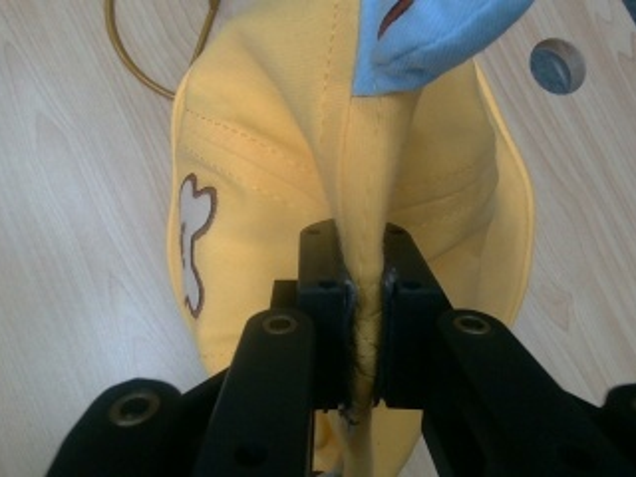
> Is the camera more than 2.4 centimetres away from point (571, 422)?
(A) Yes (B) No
A
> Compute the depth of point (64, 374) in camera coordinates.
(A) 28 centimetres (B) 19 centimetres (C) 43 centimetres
A
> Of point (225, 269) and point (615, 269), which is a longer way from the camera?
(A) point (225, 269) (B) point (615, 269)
B
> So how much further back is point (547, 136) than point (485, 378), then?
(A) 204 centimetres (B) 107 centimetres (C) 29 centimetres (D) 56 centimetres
C
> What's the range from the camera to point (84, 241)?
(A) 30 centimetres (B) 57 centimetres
A
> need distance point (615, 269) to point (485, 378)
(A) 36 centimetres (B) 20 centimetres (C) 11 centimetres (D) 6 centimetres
A
